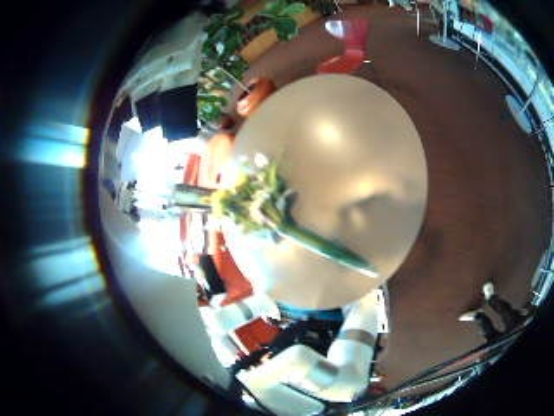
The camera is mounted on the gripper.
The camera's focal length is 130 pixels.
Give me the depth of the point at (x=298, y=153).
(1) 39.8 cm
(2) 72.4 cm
1

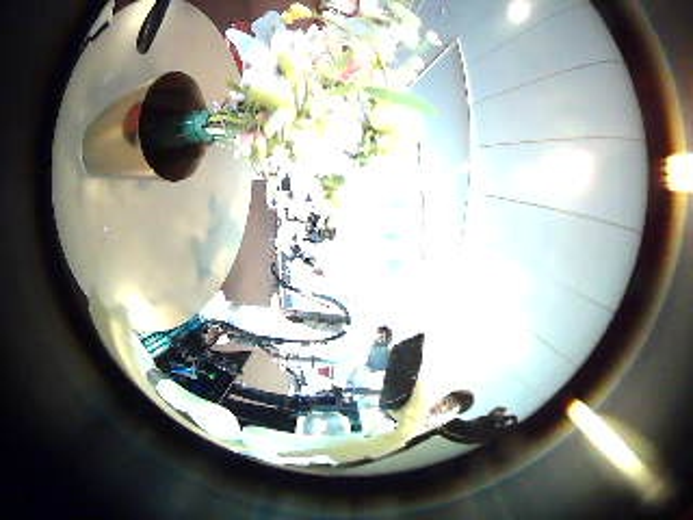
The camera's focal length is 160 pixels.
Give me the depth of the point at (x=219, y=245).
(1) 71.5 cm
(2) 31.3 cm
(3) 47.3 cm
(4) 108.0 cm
3

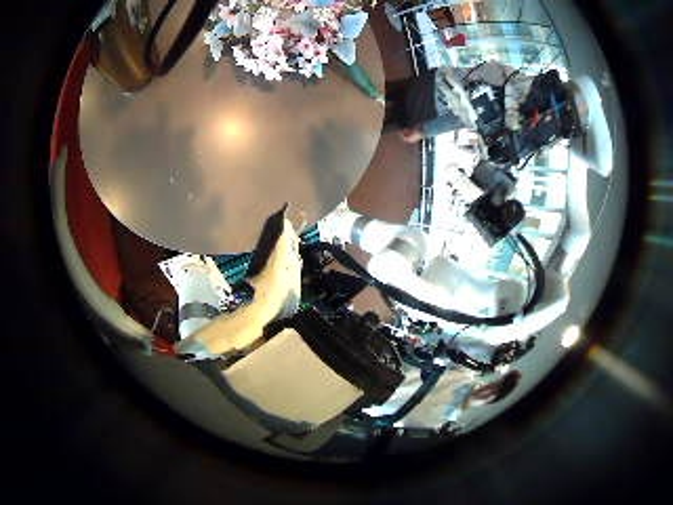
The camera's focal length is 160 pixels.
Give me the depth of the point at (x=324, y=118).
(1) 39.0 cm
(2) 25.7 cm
1

